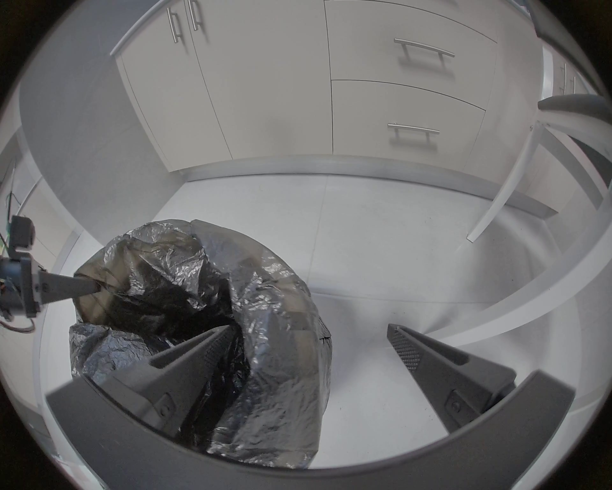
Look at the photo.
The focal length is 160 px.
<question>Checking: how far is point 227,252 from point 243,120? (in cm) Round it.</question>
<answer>Around 54 cm</answer>
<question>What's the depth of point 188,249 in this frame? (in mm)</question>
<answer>Around 115 mm</answer>
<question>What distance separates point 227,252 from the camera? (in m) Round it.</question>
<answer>Around 0.11 m</answer>
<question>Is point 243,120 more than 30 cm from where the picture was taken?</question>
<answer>Yes</answer>
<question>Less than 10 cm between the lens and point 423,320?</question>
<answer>No</answer>
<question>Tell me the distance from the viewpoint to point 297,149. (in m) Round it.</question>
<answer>Around 0.49 m</answer>
